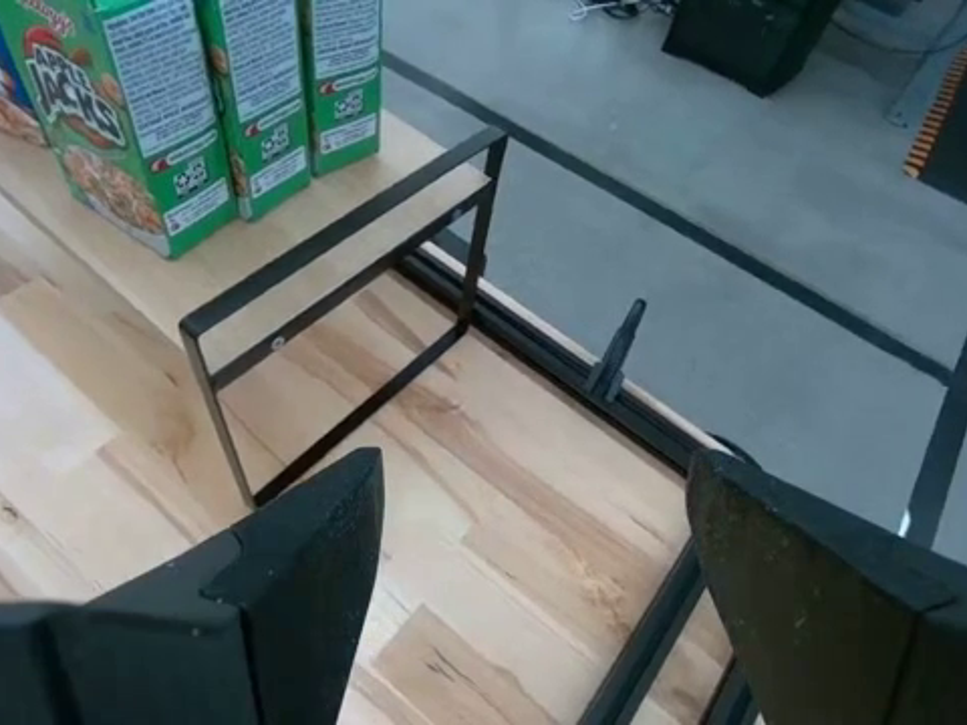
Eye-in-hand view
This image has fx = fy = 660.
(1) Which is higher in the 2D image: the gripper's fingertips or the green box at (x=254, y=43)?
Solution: the green box at (x=254, y=43)
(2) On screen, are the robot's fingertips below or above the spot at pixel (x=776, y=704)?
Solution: above
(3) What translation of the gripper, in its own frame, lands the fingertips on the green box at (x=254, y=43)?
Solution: 10.5 centimetres left; 8.7 centimetres up; 20.5 centimetres forward
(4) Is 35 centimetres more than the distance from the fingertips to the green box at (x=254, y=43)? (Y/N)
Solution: Y
